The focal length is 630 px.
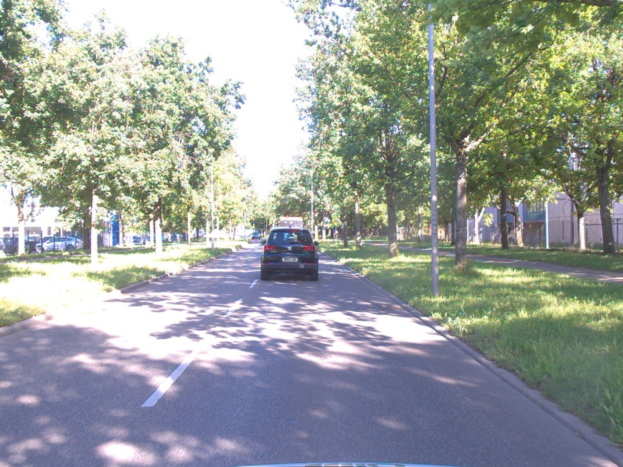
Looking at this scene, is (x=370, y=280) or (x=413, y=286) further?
(x=370, y=280)

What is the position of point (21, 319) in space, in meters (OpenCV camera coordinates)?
(-5.12, 1.45, 11.19)

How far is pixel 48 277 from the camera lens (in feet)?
68.8

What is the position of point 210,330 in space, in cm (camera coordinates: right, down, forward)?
(-158, 146, 995)

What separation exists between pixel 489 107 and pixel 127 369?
54.6 feet

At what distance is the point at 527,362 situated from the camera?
682 centimetres

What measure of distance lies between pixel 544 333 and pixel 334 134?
21047mm

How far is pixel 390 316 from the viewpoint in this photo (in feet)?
38.1

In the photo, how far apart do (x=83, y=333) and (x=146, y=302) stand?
4.32m

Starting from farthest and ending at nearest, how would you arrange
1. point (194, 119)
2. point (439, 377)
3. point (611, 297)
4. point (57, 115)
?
1. point (194, 119)
2. point (57, 115)
3. point (611, 297)
4. point (439, 377)

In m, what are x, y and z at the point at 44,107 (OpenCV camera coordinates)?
(-5.96, -2.67, 14.09)

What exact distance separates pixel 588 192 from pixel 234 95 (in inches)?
842

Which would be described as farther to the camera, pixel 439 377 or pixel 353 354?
pixel 353 354

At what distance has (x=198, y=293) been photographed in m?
16.4

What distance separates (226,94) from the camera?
3594 cm

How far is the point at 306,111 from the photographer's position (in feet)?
96.1

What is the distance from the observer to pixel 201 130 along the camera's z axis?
36487 mm

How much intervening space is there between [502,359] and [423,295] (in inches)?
245

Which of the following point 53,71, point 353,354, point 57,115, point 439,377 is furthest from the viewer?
point 57,115

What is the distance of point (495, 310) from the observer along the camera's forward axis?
1085 centimetres

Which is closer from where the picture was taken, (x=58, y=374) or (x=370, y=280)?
(x=58, y=374)

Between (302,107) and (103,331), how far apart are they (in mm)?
20121

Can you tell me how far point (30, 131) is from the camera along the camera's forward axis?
579 inches
